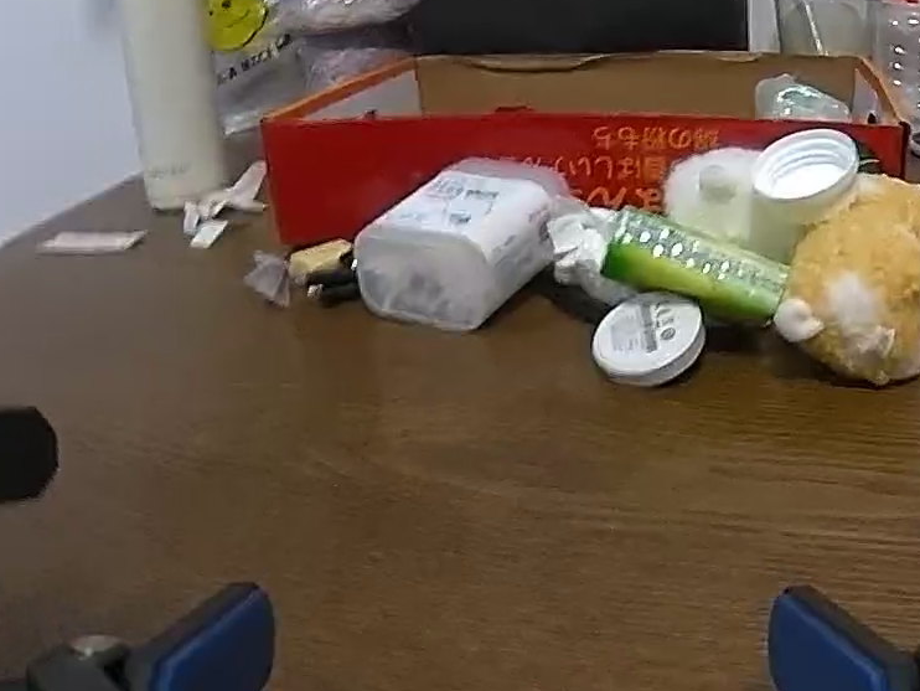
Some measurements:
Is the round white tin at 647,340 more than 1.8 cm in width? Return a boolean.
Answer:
True
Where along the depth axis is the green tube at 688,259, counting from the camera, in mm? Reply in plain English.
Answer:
The green tube at 688,259 has a depth from the camera of 324 mm.
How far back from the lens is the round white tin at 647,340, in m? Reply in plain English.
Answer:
From the lens, the round white tin at 647,340 is about 0.327 m away.
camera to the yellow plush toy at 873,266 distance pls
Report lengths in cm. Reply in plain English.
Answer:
In camera coordinates, the yellow plush toy at 873,266 has a depth of 29.8 cm.
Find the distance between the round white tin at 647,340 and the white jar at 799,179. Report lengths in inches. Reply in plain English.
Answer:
The straight-line distance between the round white tin at 647,340 and the white jar at 799,179 is 3.3 in.
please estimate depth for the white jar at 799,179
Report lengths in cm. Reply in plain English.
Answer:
In this image, the depth of the white jar at 799,179 is roughly 32.5 cm.
